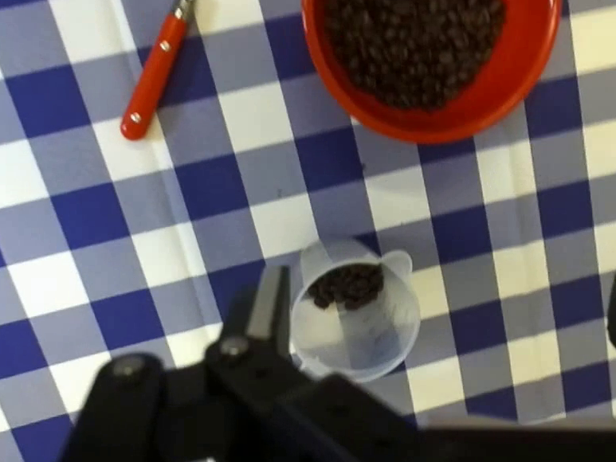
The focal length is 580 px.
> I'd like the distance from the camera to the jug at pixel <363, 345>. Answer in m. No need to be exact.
Roughly 0.47 m
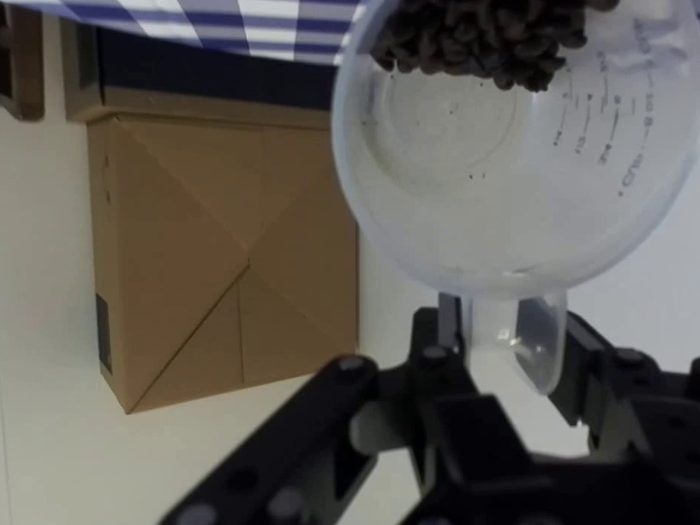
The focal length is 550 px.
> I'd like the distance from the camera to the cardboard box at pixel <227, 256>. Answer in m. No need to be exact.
Roughly 1.18 m
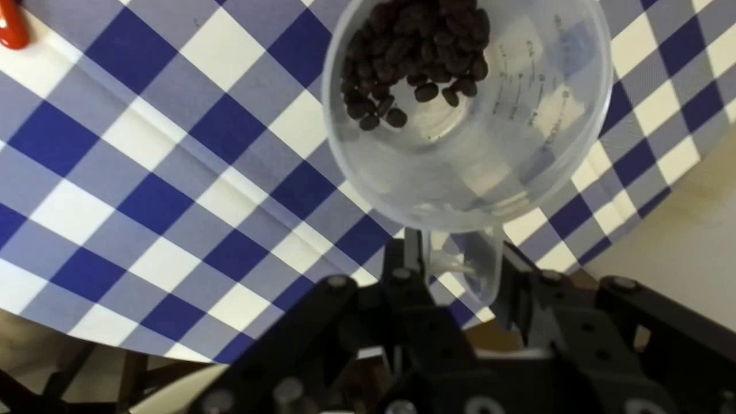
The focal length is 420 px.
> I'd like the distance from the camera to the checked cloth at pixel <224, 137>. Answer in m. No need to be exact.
Roughly 0.33 m
